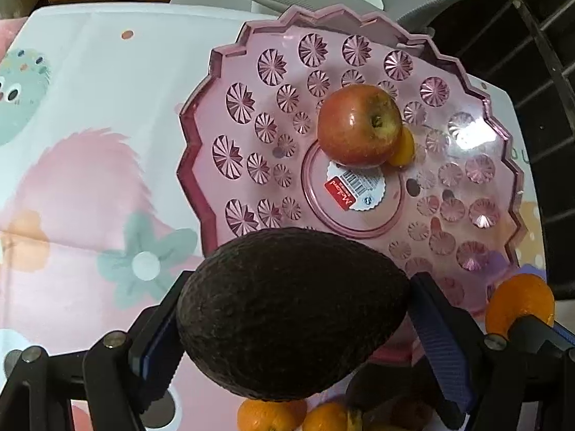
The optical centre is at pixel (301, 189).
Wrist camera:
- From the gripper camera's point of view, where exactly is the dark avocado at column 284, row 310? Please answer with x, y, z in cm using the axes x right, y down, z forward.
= (-0.5, 3.1, 8.0)
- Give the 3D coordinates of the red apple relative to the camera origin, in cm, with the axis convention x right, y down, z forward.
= (4.0, -5.2, 21.7)
